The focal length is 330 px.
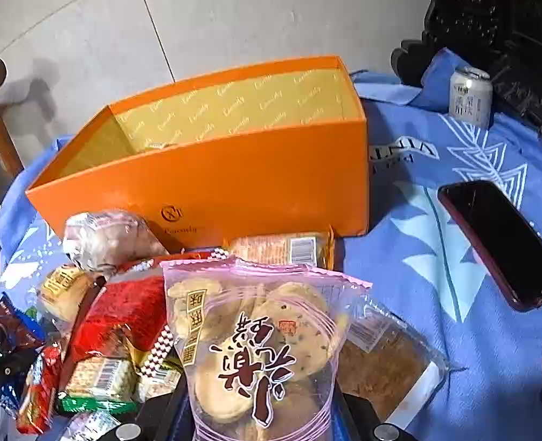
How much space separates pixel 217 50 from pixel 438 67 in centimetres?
36.9

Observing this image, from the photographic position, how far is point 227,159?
255 mm

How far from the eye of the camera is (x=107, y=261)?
242 mm

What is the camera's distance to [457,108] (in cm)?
41.4

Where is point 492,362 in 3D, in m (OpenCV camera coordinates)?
(0.164, 0.093, 0.185)

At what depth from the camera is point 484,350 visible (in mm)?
194

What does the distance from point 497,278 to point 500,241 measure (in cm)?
4.4

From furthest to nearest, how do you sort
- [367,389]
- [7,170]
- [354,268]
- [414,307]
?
[7,170] → [354,268] → [414,307] → [367,389]

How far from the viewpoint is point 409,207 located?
1.025 feet

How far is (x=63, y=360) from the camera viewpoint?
0.679ft

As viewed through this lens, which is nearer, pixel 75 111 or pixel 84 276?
pixel 84 276

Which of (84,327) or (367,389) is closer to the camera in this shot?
(367,389)

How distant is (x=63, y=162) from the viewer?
34.6 centimetres

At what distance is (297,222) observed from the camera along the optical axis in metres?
0.294

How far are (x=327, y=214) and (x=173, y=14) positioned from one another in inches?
18.55

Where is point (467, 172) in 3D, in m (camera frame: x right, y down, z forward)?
(0.234, -0.068, 0.348)

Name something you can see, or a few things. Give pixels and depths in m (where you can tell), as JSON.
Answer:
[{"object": "phone", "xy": [501, 241], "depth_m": 0.258}, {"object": "pink bag", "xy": [262, 365]}, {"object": "orange box", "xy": [224, 183], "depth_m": 0.269}]

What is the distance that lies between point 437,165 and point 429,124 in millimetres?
93
